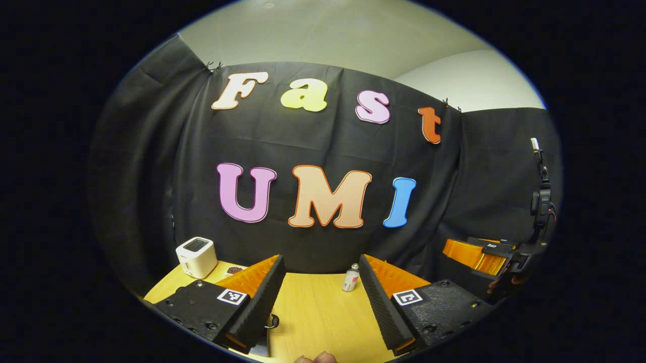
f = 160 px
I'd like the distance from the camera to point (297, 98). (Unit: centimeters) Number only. 68.1
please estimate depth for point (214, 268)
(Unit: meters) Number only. 0.555
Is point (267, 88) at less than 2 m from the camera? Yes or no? Yes
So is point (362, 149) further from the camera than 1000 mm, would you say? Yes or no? No
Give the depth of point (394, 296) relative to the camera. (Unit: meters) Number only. 0.063
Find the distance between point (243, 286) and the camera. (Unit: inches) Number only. 3.1
